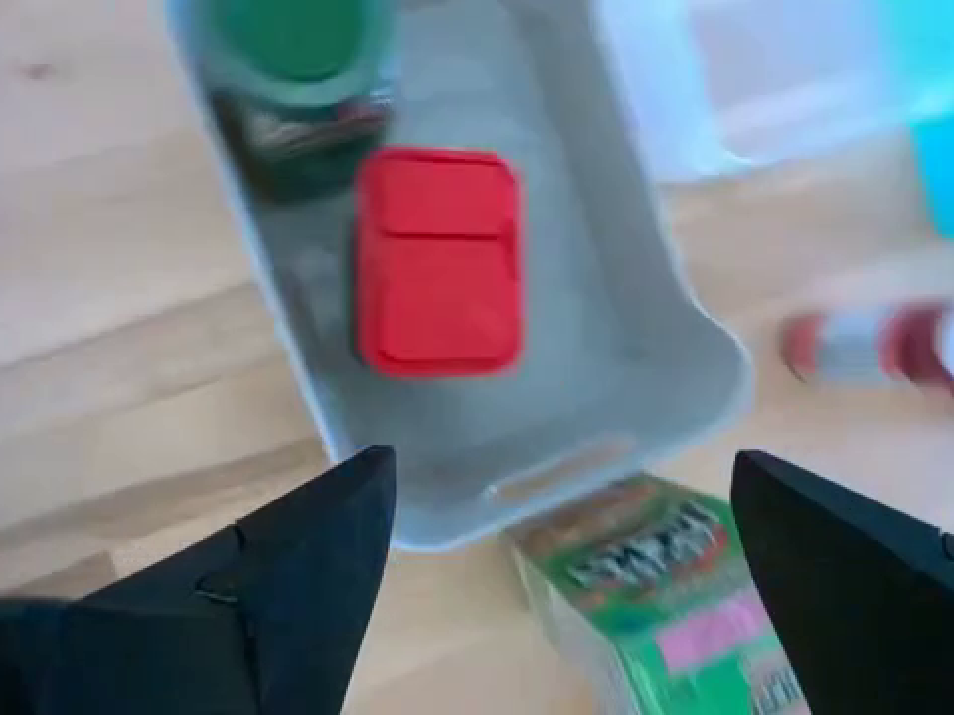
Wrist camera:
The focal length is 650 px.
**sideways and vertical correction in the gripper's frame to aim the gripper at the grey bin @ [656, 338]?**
Right by 2.1 inches, down by 1.0 inches

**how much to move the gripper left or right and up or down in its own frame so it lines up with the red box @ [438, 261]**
Left by 1.1 inches, up by 0.8 inches

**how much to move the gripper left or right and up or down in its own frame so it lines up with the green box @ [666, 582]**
Right by 1.5 inches, down by 2.7 inches

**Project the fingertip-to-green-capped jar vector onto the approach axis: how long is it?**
Approx. 2.5 inches

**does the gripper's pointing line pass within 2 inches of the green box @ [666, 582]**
No

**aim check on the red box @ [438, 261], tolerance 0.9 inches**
No

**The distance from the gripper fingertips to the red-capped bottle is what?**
Approx. 8.0 inches

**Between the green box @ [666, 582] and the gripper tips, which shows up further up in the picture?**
The gripper tips

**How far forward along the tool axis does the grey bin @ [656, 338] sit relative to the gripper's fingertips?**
Approx. 6.1 inches

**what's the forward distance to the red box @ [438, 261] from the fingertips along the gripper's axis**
Approx. 3.4 inches

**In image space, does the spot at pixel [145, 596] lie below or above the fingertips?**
Below

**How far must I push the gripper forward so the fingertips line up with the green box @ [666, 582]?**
Approx. 2.3 inches

